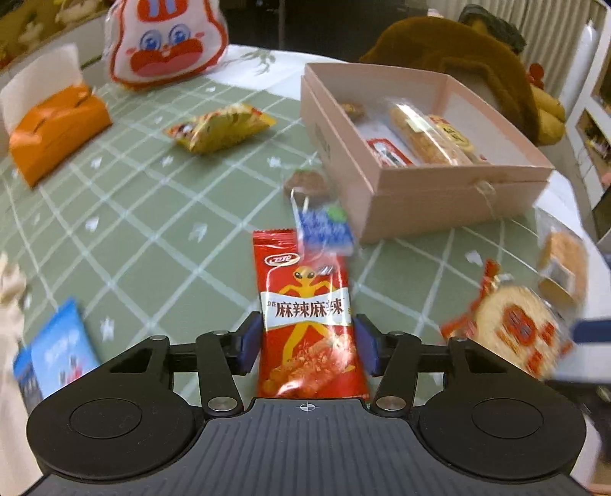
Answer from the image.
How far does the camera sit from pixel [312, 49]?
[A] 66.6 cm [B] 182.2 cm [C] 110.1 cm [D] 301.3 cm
[B] 182.2 cm
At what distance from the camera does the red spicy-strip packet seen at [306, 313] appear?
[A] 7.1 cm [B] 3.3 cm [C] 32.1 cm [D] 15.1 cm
[D] 15.1 cm
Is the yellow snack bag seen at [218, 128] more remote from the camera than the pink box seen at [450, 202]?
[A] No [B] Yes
[B] Yes
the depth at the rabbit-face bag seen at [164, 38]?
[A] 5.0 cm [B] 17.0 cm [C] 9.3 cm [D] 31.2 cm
[D] 31.2 cm
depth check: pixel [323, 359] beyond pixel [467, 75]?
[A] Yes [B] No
[B] No
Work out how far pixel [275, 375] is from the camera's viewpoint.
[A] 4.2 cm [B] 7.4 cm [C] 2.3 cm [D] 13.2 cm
[D] 13.2 cm
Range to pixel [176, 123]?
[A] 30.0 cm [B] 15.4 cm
[A] 30.0 cm
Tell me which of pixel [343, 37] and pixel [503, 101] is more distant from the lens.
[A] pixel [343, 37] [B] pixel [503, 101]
[A] pixel [343, 37]
